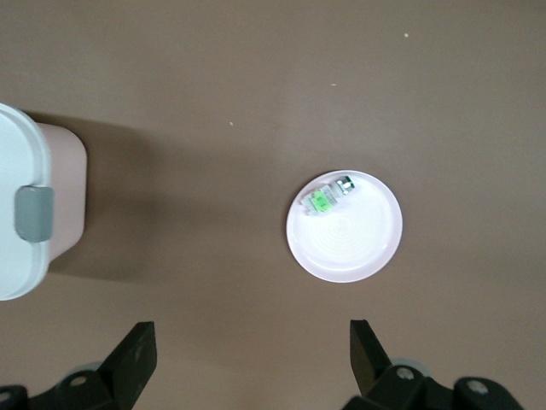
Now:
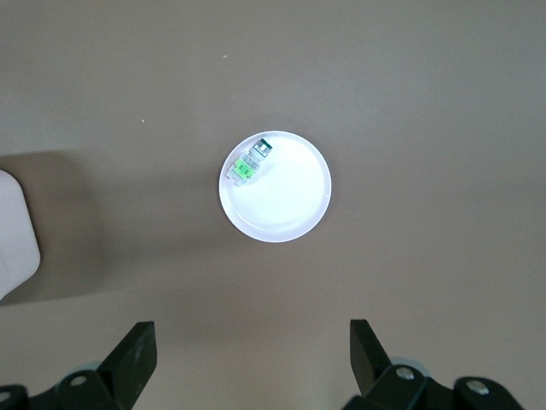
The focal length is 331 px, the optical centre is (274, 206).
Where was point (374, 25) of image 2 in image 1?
[486, 95]
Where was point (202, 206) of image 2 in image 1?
[264, 224]
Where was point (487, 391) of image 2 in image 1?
on the gripper
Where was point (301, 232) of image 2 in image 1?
[356, 277]
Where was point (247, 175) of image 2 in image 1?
[323, 208]
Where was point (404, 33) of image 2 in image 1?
[513, 112]
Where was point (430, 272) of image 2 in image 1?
[466, 349]
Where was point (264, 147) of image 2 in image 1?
[347, 185]
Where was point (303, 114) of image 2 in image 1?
[392, 161]
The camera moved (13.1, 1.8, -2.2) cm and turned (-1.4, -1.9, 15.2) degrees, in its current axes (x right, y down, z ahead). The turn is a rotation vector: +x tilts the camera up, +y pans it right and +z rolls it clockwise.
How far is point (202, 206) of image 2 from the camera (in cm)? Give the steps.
In image 1: (264, 224)
Lens distortion: small
With the camera's turn undone = (264, 224) rotated by (1.4, 1.9, -15.2) degrees = (279, 217)
Parallax in x = 279 − 202 = 77 px
Pixels from centre = 279 − 274 = 5 px
Depth = (focal length × move right − pixels from centre × move ahead) / parallax = (331 × 13.1 − 5 × (-2.2)) / 77 = (4336.1 − (-11)) / 77 = 4347.1 / 77 = 56.5 cm
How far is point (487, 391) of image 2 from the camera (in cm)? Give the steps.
In image 1: it moves with the camera, so can't triangulate
Depth by eye ≈ 9.2 cm
